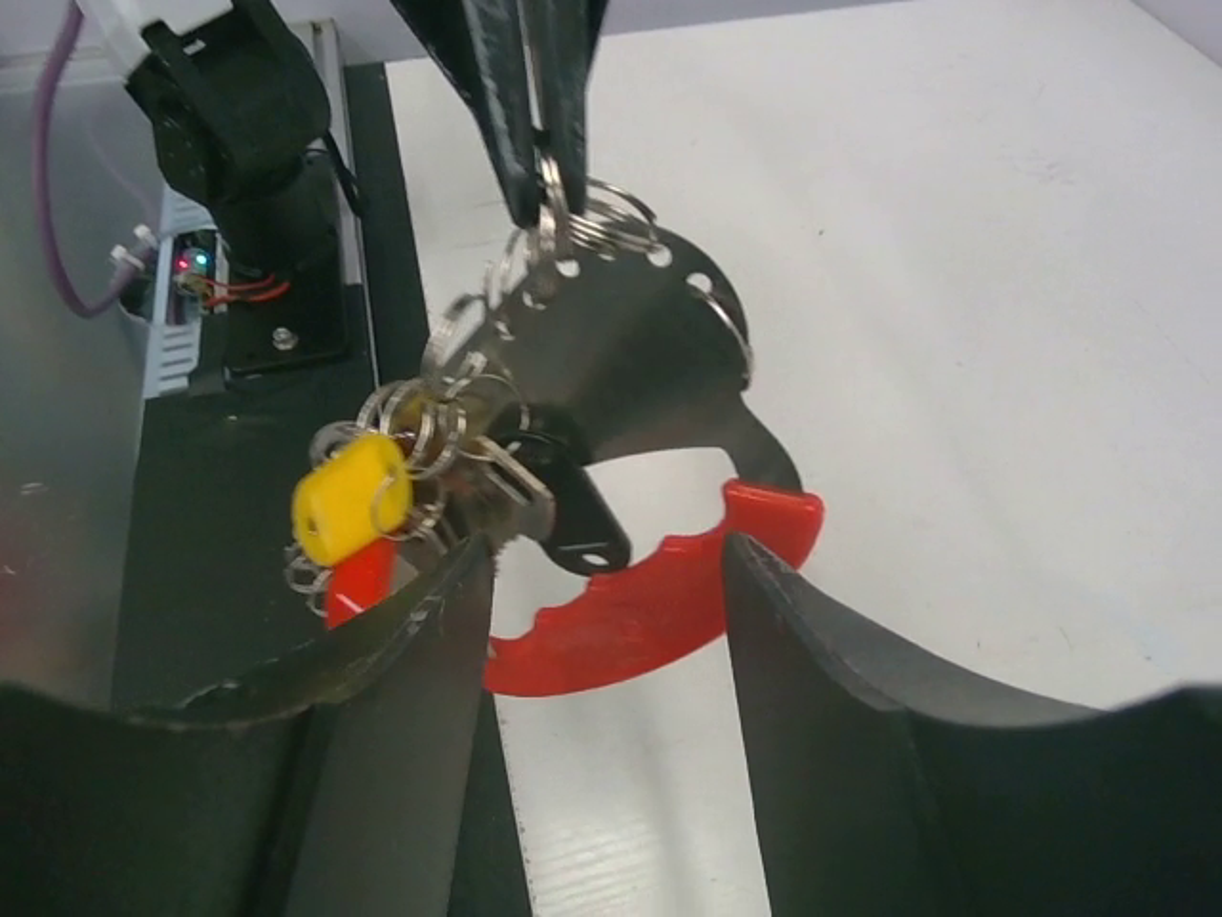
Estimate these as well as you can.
Give me the width of the yellow tag, please. I need it in m. Roughly 0.020 metres.
Find the depth of the yellow tag. I need it in m. Roughly 0.163 metres.
